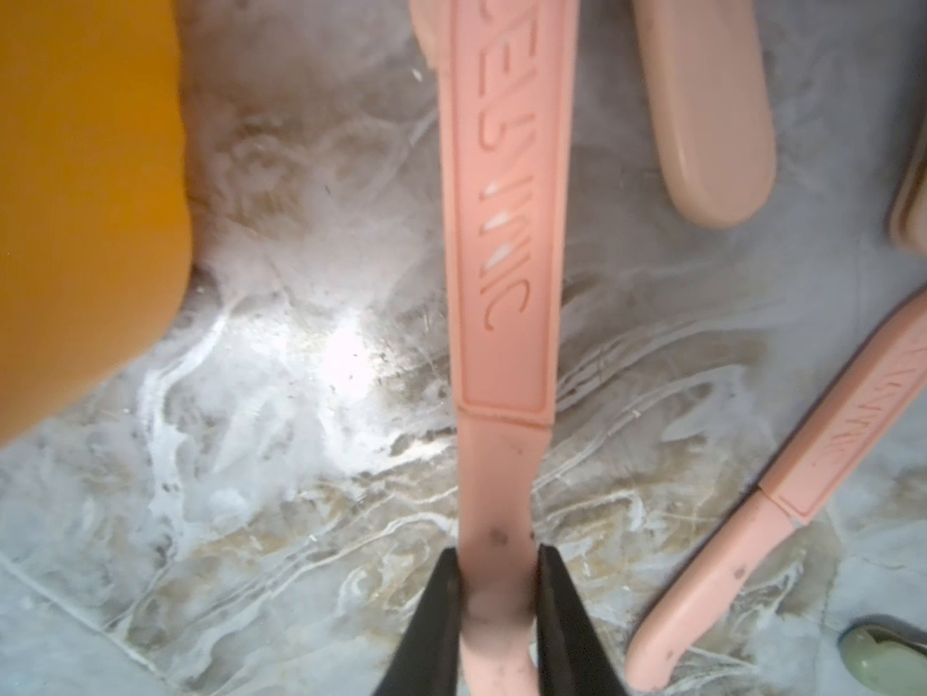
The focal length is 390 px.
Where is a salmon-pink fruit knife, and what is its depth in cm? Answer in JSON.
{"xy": [911, 346], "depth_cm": 10.8}
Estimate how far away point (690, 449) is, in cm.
12.4
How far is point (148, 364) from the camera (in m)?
0.109
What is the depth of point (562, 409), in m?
0.117
